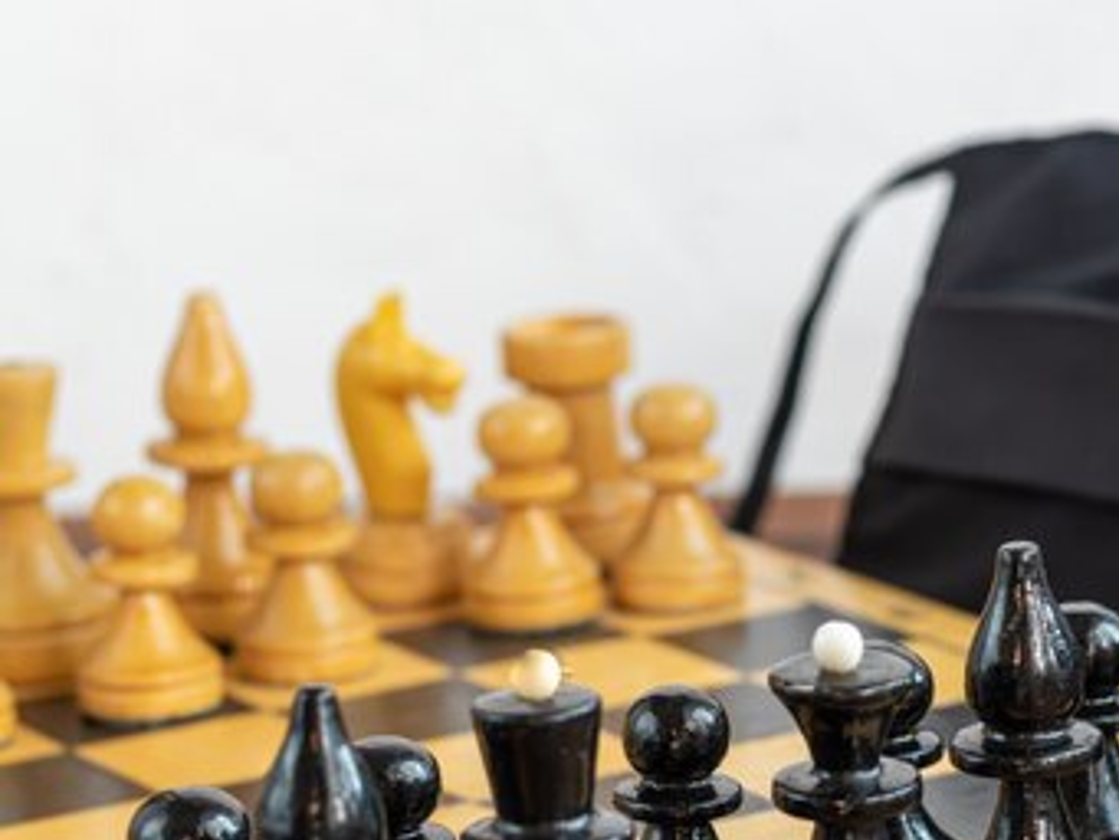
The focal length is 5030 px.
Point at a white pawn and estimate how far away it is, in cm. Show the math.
Position in the image: (146, 615)
Edge pixels: (136, 477), (152, 720)
Apparent span = √((152 - 136)² + (720 - 477)²) = 244 px
Physical span ≈ 4.6 cm
Distance from the camera = focal length · physical span / apparent span = 5030 · 4.6 / 244 = 94.8 cm
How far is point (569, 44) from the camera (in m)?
1.343
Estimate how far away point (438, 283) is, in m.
1.365
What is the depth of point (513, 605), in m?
1.011
